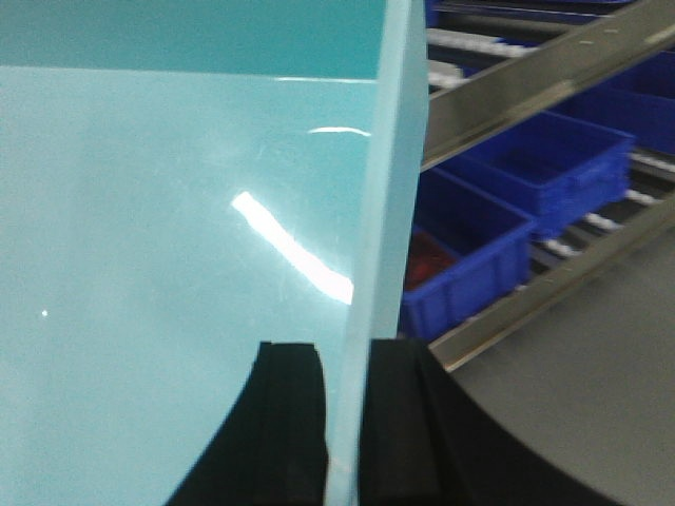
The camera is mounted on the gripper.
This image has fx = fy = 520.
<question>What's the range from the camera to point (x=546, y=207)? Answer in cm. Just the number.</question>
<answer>121.6</answer>
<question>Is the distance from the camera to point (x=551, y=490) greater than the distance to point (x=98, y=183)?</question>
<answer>no</answer>
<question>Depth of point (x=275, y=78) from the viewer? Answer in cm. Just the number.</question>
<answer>22.9</answer>
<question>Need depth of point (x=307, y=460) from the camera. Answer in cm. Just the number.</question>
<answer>7.8</answer>
